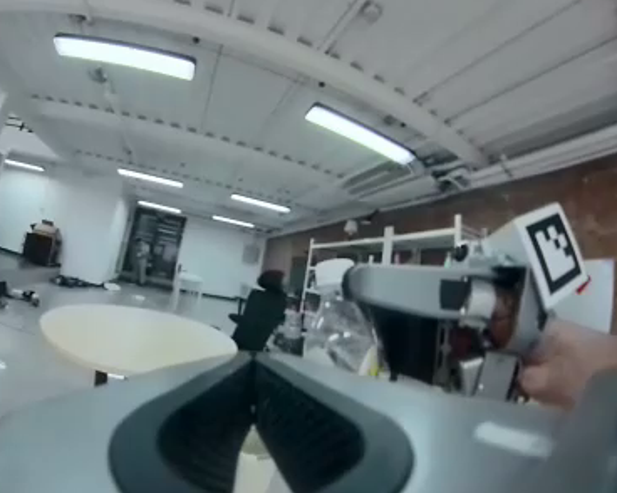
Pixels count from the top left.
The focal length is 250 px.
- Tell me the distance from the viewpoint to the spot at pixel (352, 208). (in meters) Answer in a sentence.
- The spot at pixel (352, 208) lies at roughly 4.864 m from the camera.
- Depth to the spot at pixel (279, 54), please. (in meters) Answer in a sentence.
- The camera is separated from the spot at pixel (279, 54) by 1.419 m.
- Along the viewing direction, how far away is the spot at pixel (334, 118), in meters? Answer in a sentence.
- Along the camera's viewing axis, the spot at pixel (334, 118) is 1.859 m out.
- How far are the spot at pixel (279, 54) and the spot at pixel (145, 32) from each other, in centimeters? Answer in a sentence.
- The distance of the spot at pixel (279, 54) from the spot at pixel (145, 32) is about 108.1 cm.
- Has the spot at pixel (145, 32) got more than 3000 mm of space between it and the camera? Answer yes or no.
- No
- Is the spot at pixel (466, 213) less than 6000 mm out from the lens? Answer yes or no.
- Yes
